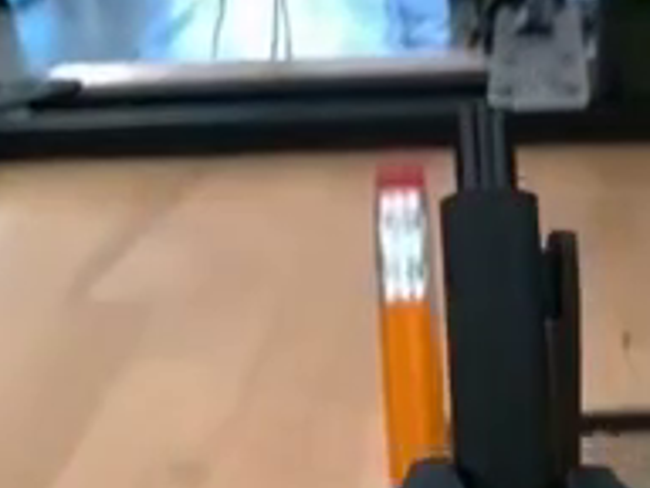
Give a pixel on the black pen, and its distance along the optical axis in centimeters. x=485, y=286, 10.2 cm
